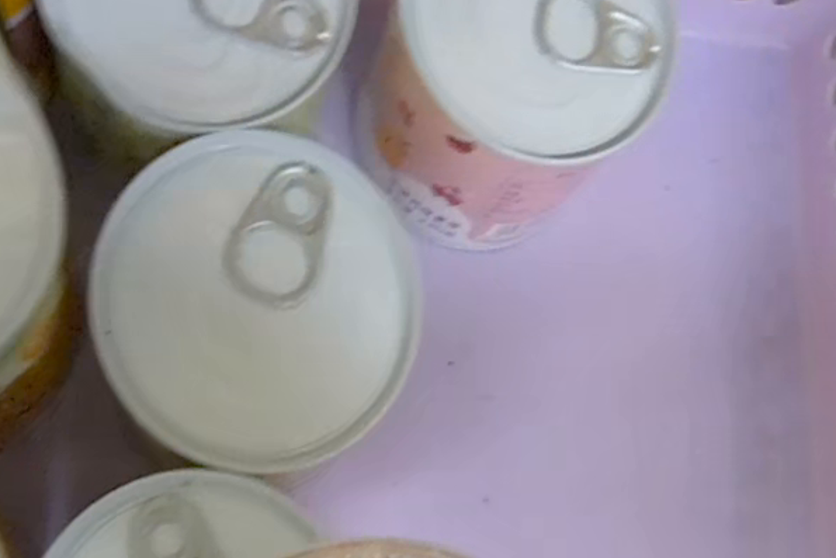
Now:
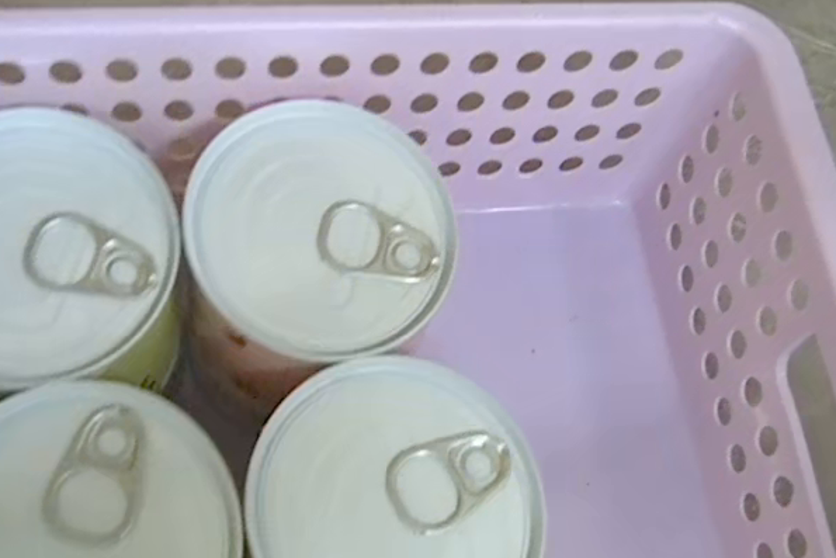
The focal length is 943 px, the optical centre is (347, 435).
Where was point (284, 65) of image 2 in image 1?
out of view
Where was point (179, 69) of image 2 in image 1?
out of view
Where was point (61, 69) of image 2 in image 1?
out of view
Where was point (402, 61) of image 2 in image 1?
out of view
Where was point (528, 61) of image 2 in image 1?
out of view
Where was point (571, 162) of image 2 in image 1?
out of view
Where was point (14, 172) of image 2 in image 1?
out of view
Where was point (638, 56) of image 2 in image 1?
out of view
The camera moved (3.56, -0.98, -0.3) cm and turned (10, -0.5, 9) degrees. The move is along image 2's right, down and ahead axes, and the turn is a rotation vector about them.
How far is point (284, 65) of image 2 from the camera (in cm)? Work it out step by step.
Match in image 1: out of view, so can't triangulate
Estimated depth ~ 26.2 cm
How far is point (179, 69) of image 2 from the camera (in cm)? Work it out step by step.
Match in image 1: out of view, so can't triangulate
Estimated depth ~ 25.9 cm
